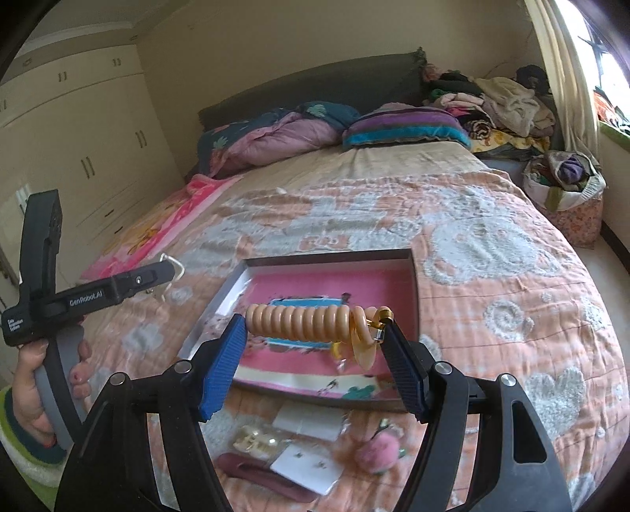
**Question:** Would you say the point at (180,203) or the pink pompom at (378,449) is farther from the camera?
**Answer:** the point at (180,203)

**Question:** What is the distance between the point at (209,108) and the pearl clip at (252,441), measured point to point?
**Answer:** around 2.613 m

**Question:** Which is the far one, the point at (209,108) or the pearl clip at (252,441)?
**Answer:** the point at (209,108)

**Question:** Estimate how far from the lens the point at (494,173) is.
**Answer:** around 0.525 m

**Question:** Please compare the point at (142,188) and the point at (261,282) and say which is nearer to the camera.
**Answer:** the point at (261,282)

